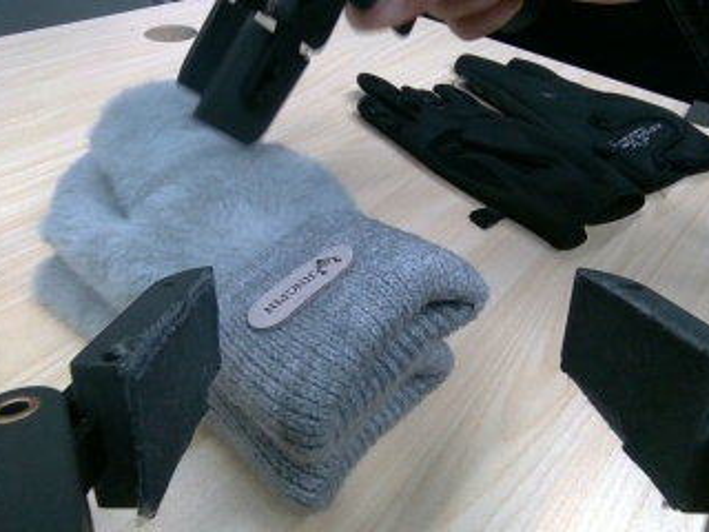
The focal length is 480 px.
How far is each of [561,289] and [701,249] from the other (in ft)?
0.33

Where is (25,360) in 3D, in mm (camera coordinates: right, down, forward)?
(-136, 39, 196)

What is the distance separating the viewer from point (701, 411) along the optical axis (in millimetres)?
67

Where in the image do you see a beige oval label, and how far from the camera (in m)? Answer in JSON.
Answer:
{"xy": [300, 287], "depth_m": 0.142}

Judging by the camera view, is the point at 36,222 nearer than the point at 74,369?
No

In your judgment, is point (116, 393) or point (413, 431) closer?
point (116, 393)

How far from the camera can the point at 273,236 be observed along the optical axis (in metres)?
0.17

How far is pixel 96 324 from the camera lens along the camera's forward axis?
0.20 m

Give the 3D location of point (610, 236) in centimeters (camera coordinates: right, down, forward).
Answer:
(14.8, -1.7, 27.9)

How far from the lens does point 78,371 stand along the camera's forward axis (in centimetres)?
6.4

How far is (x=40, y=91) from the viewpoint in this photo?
0.36 m

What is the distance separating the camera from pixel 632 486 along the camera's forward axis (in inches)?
6.89

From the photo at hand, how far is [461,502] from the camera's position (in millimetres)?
167

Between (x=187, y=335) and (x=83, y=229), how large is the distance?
0.13m

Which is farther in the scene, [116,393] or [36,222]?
[36,222]

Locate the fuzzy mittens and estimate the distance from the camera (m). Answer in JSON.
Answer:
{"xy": [211, 222], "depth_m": 0.171}

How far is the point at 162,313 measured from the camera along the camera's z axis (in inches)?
3.04

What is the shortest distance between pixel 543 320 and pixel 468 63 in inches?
11.18

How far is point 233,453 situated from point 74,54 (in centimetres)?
39.7
